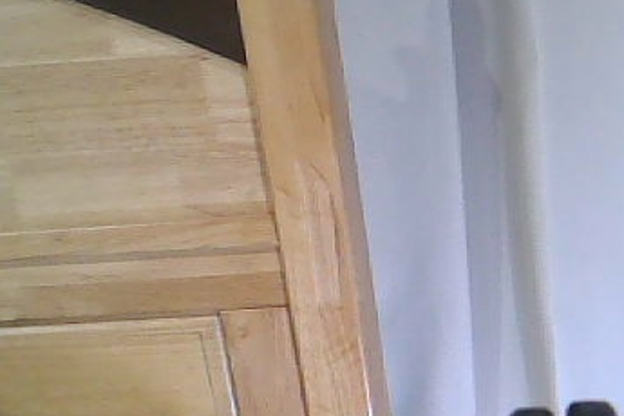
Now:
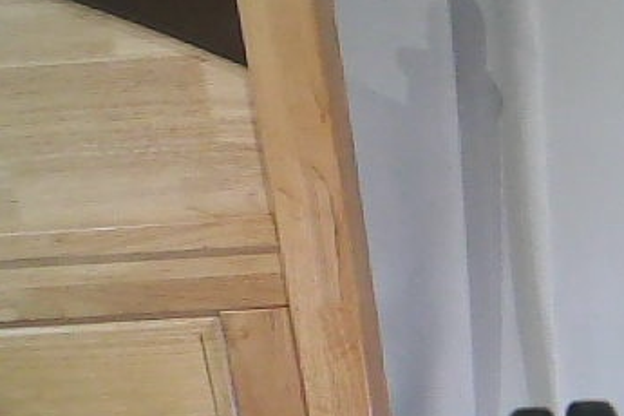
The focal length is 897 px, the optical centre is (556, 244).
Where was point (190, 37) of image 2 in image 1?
[190, 35]
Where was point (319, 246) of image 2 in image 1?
[318, 246]
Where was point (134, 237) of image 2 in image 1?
[134, 237]
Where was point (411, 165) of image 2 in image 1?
[411, 164]
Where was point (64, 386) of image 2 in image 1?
[63, 385]
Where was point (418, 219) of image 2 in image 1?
[418, 218]
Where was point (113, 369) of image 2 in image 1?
[112, 369]
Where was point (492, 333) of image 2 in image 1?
[492, 333]
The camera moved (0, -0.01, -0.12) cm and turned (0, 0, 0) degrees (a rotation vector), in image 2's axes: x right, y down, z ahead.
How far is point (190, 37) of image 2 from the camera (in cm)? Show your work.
In image 1: (190, 35)
Lens distortion: small
Without the rotation = (190, 35) rotated by (0, 0, 0) degrees = (190, 35)
Parallax in y = 35 − 37 = -2 px, too small to triangulate
Depth by eye ≈ 73.1 cm
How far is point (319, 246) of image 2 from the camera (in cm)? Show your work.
In image 1: (318, 246)
Lens distortion: small
Without the rotation = (318, 246) rotated by (0, 0, 0) degrees = (318, 246)
Parallax in x = 318 − 319 = -1 px, too small to triangulate
Depth by eye ≈ 76.9 cm
